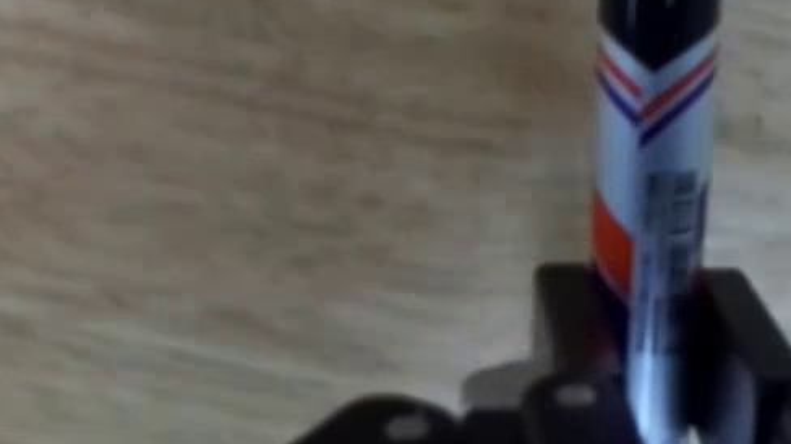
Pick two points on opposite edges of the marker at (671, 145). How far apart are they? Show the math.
Actual size ≈ 1.5 cm
Edge pixels: (596, 144), (713, 146)
Size in pixels = √((713 − 596)² + (146 − 144)²) = 117 px
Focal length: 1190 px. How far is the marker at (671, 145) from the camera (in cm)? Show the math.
Depth = focal length × actual size ÷ size in pixels = 1190 × 1.5 ÷ 117 = 15.3 cm
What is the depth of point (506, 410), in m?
0.135
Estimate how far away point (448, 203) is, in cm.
21.5
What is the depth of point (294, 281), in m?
0.219
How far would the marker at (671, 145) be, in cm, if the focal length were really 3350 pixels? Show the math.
Depth = focal length × actual size ÷ size in pixels = 3350 × 1.5 ÷ 117 = 42.9 cm
